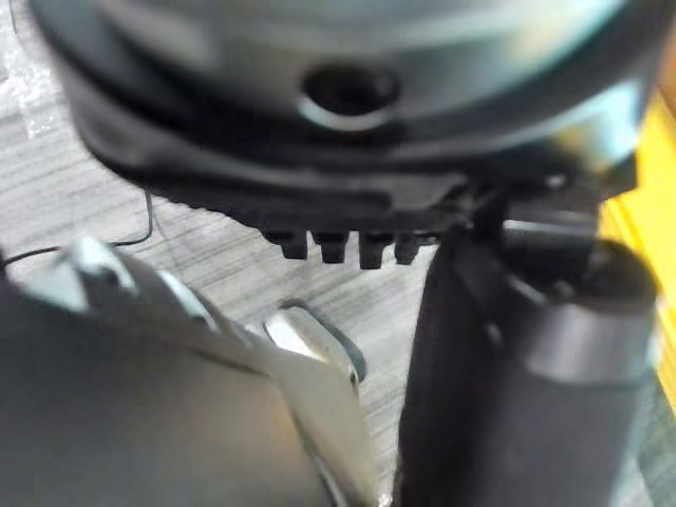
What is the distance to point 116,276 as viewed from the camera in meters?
0.07

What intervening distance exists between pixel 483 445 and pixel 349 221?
4.7cm

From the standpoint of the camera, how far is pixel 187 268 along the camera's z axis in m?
0.55

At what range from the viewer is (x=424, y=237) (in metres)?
0.09

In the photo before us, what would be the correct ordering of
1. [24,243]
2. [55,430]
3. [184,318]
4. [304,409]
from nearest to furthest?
[55,430] → [184,318] → [304,409] → [24,243]

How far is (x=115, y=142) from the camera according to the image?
0.05m

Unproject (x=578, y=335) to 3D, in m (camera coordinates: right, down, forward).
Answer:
(0.029, 0.008, 0.041)

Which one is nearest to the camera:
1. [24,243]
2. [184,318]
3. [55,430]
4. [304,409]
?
[55,430]

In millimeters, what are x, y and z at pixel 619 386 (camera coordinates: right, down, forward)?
(34, 15, 40)

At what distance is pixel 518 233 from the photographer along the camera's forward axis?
4.9cm

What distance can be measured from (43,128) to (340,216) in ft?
2.34

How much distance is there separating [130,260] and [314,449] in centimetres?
7.9

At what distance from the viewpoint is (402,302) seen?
618 millimetres

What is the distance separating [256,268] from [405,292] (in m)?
0.29

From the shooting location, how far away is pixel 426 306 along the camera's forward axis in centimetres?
6.4

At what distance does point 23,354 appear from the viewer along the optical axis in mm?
39

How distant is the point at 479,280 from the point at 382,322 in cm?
57.2

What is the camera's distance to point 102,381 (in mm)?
47

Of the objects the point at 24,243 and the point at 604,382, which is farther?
the point at 24,243

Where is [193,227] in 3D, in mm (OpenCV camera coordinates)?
(-278, -73, 553)

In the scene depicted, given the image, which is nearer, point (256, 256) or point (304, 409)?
point (304, 409)

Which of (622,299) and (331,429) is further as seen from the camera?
(331,429)

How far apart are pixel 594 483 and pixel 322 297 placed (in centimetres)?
55.4
